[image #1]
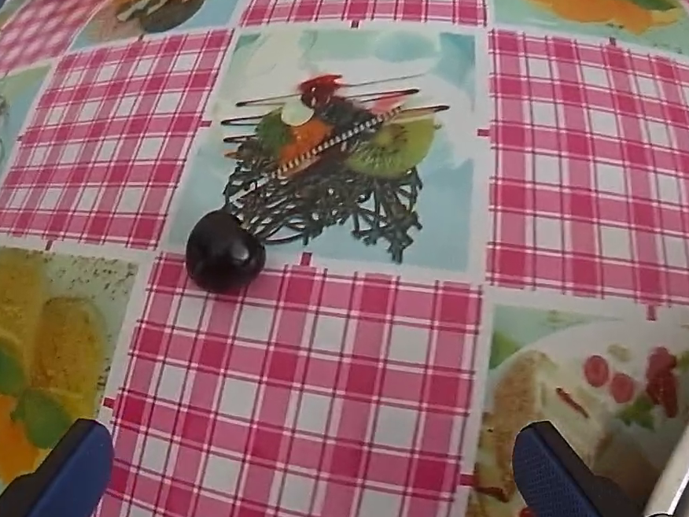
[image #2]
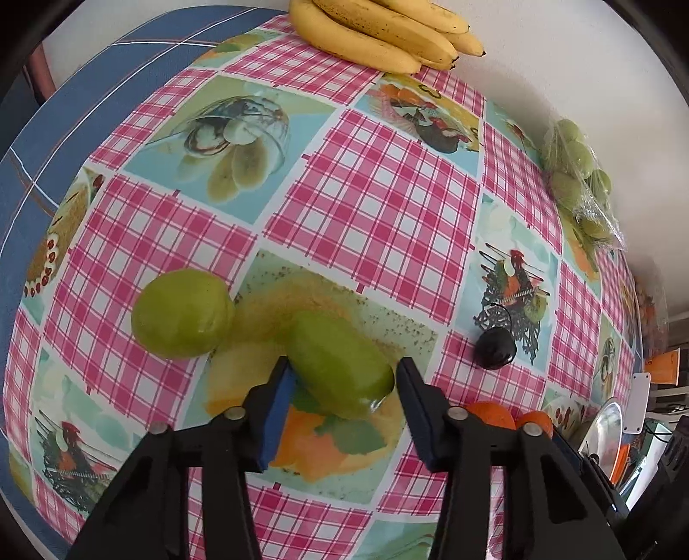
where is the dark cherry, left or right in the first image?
left

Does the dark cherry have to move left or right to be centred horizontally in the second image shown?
left

